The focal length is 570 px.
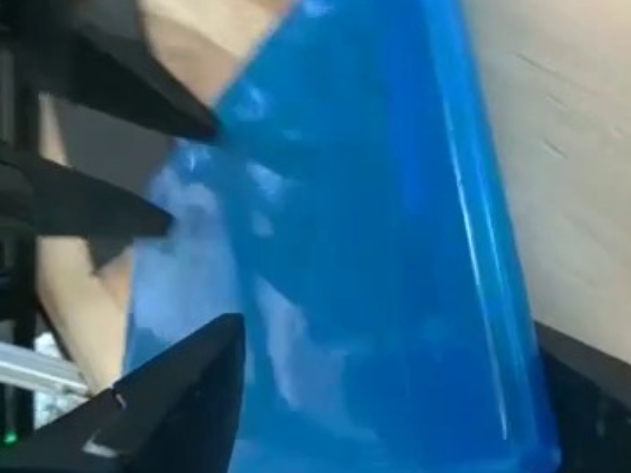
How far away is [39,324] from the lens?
1.558 feet

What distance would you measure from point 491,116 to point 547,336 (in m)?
0.067

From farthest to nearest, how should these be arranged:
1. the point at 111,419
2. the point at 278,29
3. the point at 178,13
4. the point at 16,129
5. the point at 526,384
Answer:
the point at 16,129 → the point at 178,13 → the point at 278,29 → the point at 526,384 → the point at 111,419

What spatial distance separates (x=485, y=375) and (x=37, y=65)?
0.166 metres

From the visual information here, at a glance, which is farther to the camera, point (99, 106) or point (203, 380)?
point (99, 106)

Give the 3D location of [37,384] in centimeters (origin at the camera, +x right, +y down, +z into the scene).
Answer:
(-20.3, 10.8, 41.7)

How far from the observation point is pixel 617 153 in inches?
4.70

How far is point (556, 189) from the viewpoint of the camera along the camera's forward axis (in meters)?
0.130

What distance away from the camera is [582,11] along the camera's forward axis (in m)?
0.121

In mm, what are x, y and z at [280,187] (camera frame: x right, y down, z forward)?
(-10, -13, 158)

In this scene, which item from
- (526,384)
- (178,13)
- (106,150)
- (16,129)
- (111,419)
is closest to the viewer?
(111,419)

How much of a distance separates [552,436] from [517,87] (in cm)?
8.3

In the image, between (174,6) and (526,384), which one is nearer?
(526,384)

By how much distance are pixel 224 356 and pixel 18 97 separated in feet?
1.192

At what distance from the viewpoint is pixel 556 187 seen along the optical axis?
13.0 centimetres

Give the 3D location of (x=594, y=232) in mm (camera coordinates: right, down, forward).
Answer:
(62, -1, 125)

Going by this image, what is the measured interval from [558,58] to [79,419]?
4.63 inches

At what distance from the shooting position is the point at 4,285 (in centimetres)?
45.2

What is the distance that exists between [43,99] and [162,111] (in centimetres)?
24.7

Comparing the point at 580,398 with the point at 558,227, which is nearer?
the point at 580,398

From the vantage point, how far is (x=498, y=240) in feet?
0.318

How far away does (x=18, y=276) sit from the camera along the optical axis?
45.5 cm

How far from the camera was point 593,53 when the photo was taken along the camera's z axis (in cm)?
12.0
